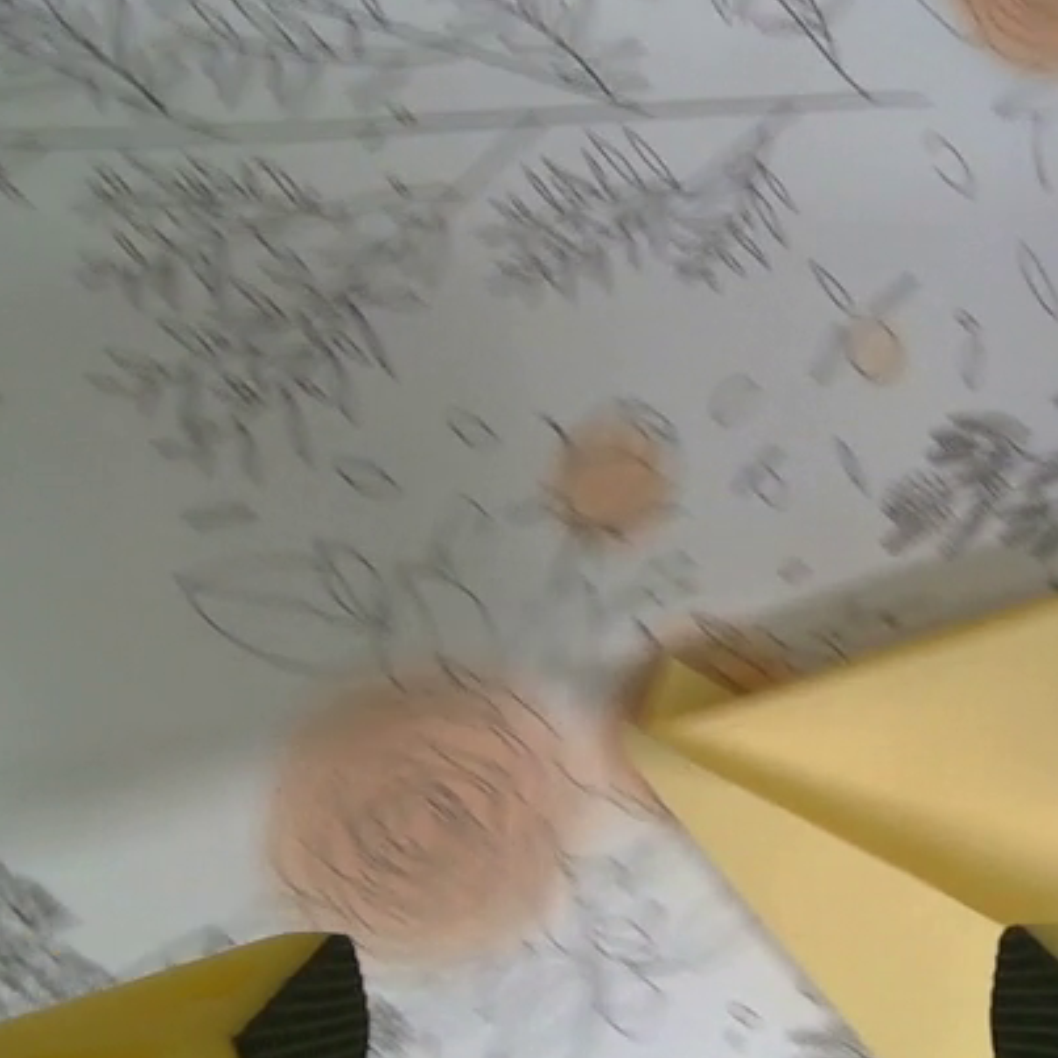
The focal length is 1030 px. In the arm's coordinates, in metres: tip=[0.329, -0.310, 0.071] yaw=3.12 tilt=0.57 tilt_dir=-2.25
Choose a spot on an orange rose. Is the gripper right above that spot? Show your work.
Orange rose: at (423, 796)
Going straight down, the gripper lands at: (531, 839)
Offset right in the picture ≈ -0.015 m
Offset up in the picture ≈ 0.007 m
Picture right, in the arm's axes = (cos(yaw), sin(yaw)) = (cos(3.12), sin(3.12)) = (-1.000, 0.022)
Picture up, in the arm's axes = (-sin(yaw), cos(yaw)) = (-0.022, -1.000)
Move = offset right × picture right + offset up × picture up = -0.015 × (-1.000, 0.022) + 0.007 × (-0.022, -1.000) = (0.015, -0.007) m
New position = tip + move = (0.329, -0.310) + (0.015, -0.007) = (0.344, -0.317) m
Length of the move = √(0.015² + (-0.007)²) = 0.017 m
Lined up (within 0.02 m)? 0.017 < 0.02, so yes
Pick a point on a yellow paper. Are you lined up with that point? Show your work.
Yellow paper: at (920, 796)
Going straight down, the gripper lands at: (531, 839)
Offset right in the picture ≈ 0.057 m
Offset up in the picture ≈ 0.003 m
Picture right, in the arm's axes = (cos(yaw), sin(yaw)) = (cos(3.12), sin(3.12)) = (-1.000, 0.022)
Picture up, in the arm's axes = (-sin(yaw), cos(yaw)) = (-0.022, -1.000)
Move = offset right × picture right + offset up × picture up = 0.057 × (-1.000, 0.022) + 0.003 × (-0.022, -1.000) = (-0.057, -0.002) m
New position = tip + move = (0.329, -0.310) + (-0.057, -0.002) = (0.272, -0.312) m
Length of the move = √((-0.057)² + (-0.002)²) = 0.057 m
Lined up (within 0.02 m)? 0.057 ≥ 0.02, so no
